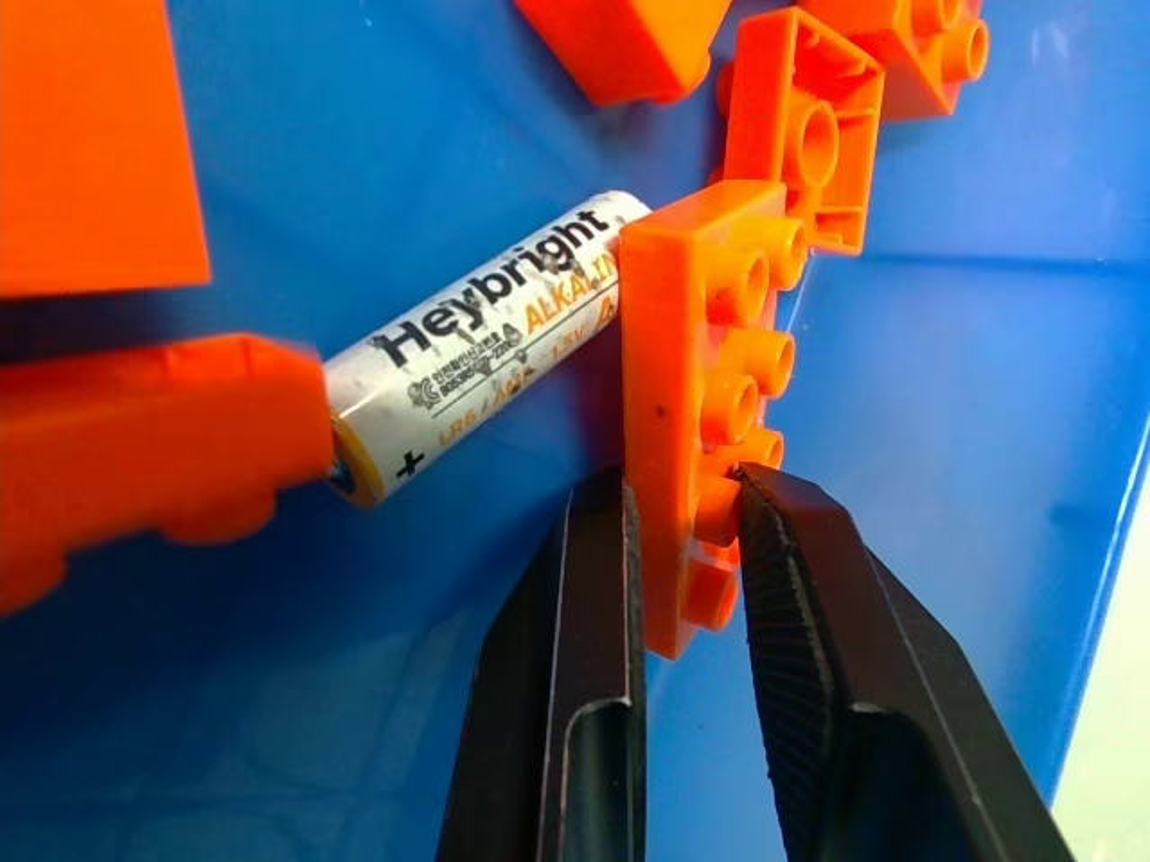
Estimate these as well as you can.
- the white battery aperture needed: 1.4 cm
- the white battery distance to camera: 7.0 cm
